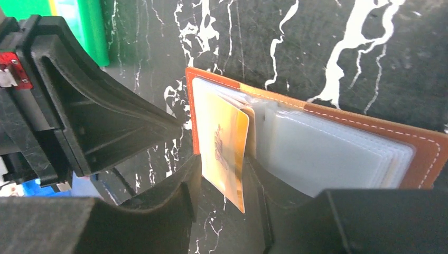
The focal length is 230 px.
Q1. Which way does the card holder @ 370,124 travel if it's shoved outward, away from the photo's middle, left or right?
A1. right

Q2. If the photo were rotated 360 degrees, which side would the green bin @ 79,26 end up on, right or left?
A2. left

